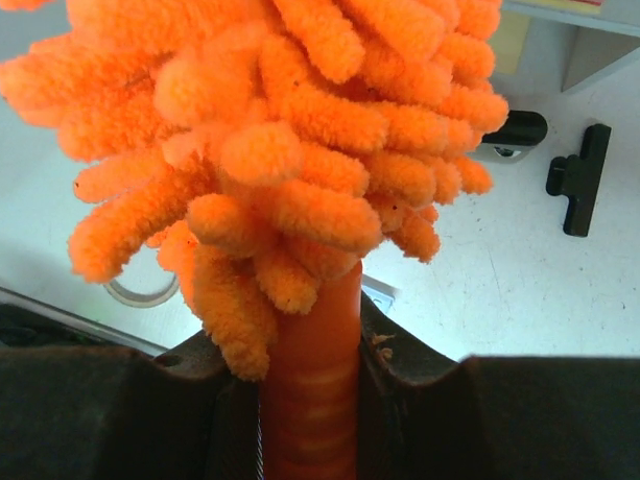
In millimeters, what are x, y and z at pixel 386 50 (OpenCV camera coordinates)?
(12, -34, 75)

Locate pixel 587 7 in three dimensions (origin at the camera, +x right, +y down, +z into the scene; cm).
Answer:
(16.5, -14.3, 25.5)

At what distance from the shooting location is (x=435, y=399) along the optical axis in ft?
0.151

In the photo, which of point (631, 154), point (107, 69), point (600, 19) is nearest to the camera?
point (107, 69)

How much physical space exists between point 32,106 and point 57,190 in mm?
422

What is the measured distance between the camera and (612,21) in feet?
0.844

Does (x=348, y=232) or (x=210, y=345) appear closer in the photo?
(x=348, y=232)

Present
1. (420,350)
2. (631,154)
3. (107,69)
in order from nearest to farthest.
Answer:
(107,69) < (420,350) < (631,154)

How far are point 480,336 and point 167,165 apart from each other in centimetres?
37.9

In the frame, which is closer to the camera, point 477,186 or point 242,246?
point 242,246

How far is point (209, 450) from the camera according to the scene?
0.068 metres

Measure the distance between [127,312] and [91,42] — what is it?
0.408 metres

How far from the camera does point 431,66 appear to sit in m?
0.077

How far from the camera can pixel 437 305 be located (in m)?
0.394

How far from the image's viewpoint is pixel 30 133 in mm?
419

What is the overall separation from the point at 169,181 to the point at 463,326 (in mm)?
369

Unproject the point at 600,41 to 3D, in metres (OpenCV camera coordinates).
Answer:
(0.226, -0.160, 0.333)

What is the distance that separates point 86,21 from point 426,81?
56 millimetres

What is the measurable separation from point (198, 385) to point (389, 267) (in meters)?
0.344

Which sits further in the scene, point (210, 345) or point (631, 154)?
point (631, 154)

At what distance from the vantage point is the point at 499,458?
0.116 feet

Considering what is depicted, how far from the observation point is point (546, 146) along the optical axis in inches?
14.88

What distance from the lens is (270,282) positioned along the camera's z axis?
7.7 cm
